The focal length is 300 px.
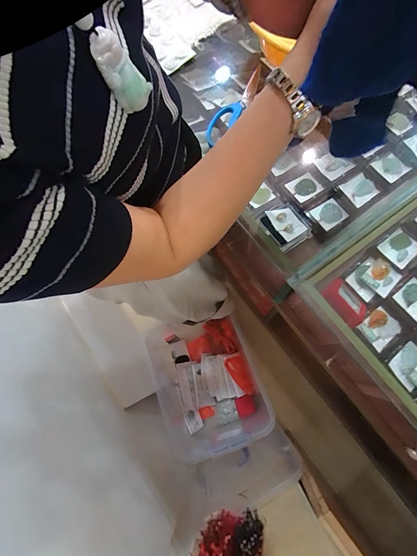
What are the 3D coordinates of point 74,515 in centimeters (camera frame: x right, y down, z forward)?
(-22.6, 39.9, 49.8)

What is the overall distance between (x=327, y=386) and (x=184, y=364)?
0.545 metres

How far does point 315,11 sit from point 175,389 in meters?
1.165

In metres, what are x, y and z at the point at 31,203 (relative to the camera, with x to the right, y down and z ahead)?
(-0.098, -0.041, 0.164)

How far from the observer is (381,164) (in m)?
0.579

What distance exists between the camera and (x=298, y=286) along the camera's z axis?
0.447 m

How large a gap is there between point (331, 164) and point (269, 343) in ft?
3.035

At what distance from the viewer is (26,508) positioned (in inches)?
17.27

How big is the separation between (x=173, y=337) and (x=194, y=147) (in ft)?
3.022

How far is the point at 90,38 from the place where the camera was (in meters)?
0.175

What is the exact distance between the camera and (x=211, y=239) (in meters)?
0.298

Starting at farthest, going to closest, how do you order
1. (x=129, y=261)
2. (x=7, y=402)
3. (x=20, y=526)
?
(x=7, y=402) > (x=20, y=526) > (x=129, y=261)

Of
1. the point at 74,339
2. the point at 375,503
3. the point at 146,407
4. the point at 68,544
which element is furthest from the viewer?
the point at 375,503

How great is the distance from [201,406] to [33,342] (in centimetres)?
67.6

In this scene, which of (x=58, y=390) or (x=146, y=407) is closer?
(x=58, y=390)

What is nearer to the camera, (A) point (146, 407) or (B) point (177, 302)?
(B) point (177, 302)

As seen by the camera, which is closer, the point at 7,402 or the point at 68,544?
the point at 68,544

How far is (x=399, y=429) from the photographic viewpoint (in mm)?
504

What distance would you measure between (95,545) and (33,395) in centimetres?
28.4

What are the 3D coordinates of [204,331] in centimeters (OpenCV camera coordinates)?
(-1.8, 23.2, 128.7)

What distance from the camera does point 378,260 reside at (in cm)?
52.0

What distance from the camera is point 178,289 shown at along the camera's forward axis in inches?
22.85

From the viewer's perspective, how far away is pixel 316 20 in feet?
0.666
